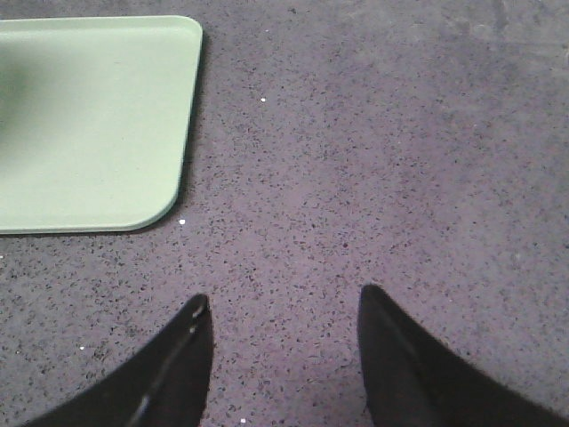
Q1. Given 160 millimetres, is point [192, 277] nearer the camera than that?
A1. no

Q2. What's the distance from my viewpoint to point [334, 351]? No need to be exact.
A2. 258 millimetres

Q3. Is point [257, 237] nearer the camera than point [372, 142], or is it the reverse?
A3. point [257, 237]

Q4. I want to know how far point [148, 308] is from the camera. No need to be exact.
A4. 279 millimetres

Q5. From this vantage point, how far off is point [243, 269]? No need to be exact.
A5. 293 millimetres

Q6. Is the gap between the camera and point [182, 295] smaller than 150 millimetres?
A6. no

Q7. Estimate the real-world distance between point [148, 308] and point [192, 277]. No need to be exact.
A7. 33 millimetres

